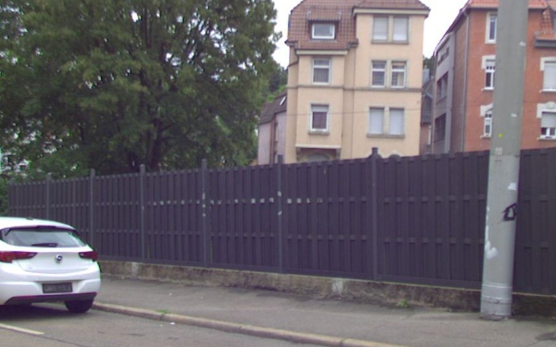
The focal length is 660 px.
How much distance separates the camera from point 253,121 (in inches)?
958

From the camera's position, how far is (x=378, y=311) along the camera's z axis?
905 cm

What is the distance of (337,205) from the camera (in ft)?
34.0

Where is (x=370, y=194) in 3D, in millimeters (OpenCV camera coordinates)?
(1380, 309, 9918)

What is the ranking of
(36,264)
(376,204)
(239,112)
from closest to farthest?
1. (36,264)
2. (376,204)
3. (239,112)

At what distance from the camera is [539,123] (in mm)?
43312

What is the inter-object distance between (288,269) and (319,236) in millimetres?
830

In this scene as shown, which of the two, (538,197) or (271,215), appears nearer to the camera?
(538,197)

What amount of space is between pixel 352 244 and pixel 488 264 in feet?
7.98

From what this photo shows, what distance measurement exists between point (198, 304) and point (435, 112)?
46131mm

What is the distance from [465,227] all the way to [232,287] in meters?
4.43

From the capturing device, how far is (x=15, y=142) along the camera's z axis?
31.4 meters

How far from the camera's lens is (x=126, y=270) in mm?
13774

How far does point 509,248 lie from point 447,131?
42.4 meters

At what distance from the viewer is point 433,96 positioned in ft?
191

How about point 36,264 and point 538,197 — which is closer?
point 538,197

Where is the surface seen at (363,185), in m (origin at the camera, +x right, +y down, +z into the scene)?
(1.29, 0.17, 10.05)

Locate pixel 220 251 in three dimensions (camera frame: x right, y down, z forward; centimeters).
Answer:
(-105, 139, 1204)

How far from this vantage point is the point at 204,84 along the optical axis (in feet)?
74.5

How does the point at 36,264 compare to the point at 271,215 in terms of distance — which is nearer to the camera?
the point at 36,264

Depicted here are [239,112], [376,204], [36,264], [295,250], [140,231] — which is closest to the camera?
[36,264]

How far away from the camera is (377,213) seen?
984 cm

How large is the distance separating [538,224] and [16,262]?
6.88 metres
